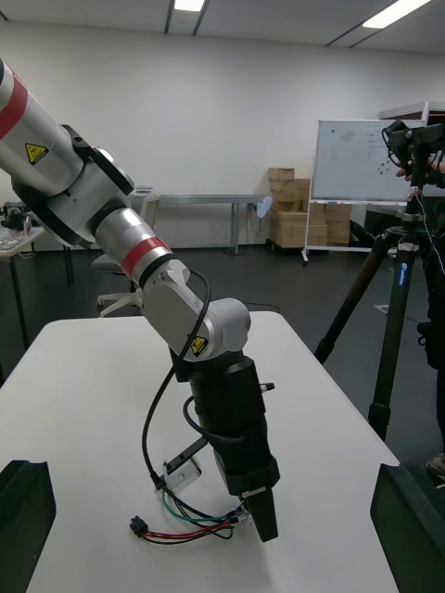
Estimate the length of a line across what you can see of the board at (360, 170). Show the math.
Real size: about 83.1 cm
Edges: (360, 199), (361, 121)
Apparent size = sqrt((361 - 360)^2 + (199 - 121)^2) = 78 px
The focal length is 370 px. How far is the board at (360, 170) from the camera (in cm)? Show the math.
Distance from the camera = focal length * real size / apparent size = 370 * 83.1 / 78 = 394.2 cm
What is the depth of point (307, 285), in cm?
365.9
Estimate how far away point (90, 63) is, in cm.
403.5
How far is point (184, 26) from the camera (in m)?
3.918
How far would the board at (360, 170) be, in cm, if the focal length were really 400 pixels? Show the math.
Distance from the camera = focal length * real size / apparent size = 400 * 83.1 / 78 = 426.2 cm
